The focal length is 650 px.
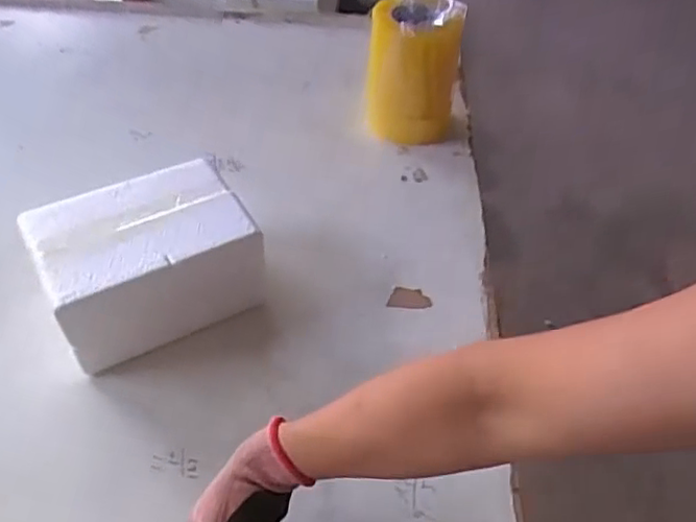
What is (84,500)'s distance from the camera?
1.987 ft

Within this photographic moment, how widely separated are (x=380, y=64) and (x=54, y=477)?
0.679m

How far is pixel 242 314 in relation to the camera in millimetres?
725

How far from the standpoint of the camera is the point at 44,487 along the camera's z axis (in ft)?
2.021

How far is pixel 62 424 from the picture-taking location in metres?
0.655

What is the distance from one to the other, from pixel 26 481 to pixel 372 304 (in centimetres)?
40.7

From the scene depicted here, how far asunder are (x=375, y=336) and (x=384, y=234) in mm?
229

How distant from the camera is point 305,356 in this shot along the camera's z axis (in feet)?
2.362

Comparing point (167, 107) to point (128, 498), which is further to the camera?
point (167, 107)

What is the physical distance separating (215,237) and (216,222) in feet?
0.068

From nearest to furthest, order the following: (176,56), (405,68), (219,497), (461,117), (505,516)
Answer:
1. (219,497)
2. (505,516)
3. (405,68)
4. (461,117)
5. (176,56)

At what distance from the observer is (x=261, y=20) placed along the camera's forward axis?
1.317 m

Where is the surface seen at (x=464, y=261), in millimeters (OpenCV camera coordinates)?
(174, 1, 963)

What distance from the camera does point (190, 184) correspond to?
742mm

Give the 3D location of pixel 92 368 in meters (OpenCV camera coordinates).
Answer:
(-0.272, 0.114, 0.690)

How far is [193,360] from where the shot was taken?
27.79 inches

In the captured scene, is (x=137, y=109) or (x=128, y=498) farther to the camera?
(x=137, y=109)

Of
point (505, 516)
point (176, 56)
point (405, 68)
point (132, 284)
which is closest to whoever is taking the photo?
point (505, 516)

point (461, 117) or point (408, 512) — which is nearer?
point (408, 512)

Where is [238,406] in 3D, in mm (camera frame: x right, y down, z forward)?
(-116, 155, 686)

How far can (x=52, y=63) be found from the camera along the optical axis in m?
1.150

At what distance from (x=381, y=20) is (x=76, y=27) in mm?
611

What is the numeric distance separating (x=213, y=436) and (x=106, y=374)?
138 mm
